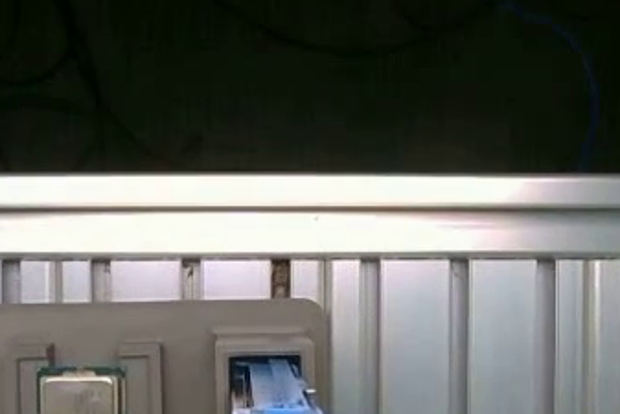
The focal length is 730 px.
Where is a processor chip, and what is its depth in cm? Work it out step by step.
Position in the image: (80, 398)
Edge pixels: (39, 411), (120, 411)
Apparent size = 120 − 39 = 81 px
Actual size ≈ 3.4 cm
Distance = focal length × actual size ÷ apparent size = 730 × 3.4 ÷ 81 = 30.6 cm
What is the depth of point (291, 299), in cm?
31.6
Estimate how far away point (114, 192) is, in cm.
32.1
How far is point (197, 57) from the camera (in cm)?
113.9
